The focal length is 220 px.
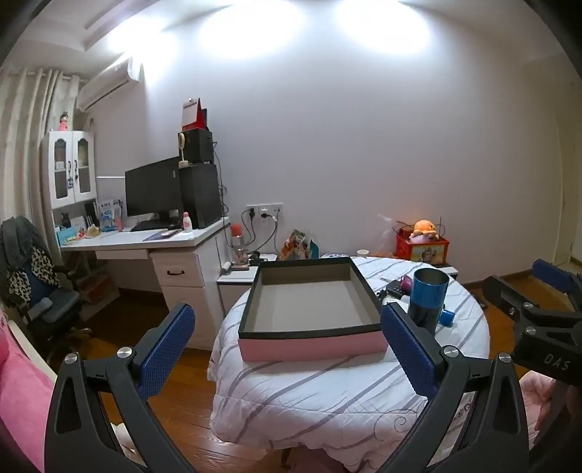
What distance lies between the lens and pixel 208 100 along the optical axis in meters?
1.30

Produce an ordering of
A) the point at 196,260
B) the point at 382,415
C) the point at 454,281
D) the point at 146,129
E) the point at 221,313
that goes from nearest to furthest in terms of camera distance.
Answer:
the point at 382,415
the point at 454,281
the point at 196,260
the point at 221,313
the point at 146,129

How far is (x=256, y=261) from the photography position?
4.558 feet

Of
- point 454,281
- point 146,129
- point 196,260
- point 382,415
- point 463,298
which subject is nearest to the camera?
point 382,415

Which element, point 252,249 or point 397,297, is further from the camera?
point 252,249

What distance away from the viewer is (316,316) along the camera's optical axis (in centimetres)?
41.6

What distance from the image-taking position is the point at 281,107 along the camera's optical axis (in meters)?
1.27

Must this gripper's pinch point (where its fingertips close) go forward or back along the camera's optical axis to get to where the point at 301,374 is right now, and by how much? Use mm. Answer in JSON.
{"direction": "forward", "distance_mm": 151}

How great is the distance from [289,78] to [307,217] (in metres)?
0.96

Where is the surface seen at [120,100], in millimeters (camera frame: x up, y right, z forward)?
(1273, -1510, 1332)

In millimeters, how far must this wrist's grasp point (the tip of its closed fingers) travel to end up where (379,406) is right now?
224

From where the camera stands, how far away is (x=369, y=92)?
1.18 metres

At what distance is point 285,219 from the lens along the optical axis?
1480mm

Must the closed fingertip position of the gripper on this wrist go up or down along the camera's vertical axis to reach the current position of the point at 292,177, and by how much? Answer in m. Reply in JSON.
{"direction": "up", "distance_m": 0.427}

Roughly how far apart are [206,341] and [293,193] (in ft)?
3.53

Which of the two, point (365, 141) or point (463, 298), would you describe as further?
point (365, 141)

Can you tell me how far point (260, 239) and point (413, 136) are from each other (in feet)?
4.19

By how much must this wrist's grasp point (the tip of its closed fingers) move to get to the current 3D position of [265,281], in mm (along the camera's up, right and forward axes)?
(-70, -49, 424)

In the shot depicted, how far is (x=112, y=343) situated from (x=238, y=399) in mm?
1606

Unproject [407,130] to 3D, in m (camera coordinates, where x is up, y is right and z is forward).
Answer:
(0.726, 0.823, 1.211)

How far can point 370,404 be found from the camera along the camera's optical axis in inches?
8.29

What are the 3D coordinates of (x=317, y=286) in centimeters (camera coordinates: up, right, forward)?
(-11.4, 7.9, 53.6)

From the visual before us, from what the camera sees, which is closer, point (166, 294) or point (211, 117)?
point (166, 294)

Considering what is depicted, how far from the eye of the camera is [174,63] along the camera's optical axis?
121.6 centimetres

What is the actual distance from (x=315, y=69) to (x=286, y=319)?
150.2 cm

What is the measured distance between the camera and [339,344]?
29.8cm

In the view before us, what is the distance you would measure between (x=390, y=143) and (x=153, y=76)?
1.93 metres
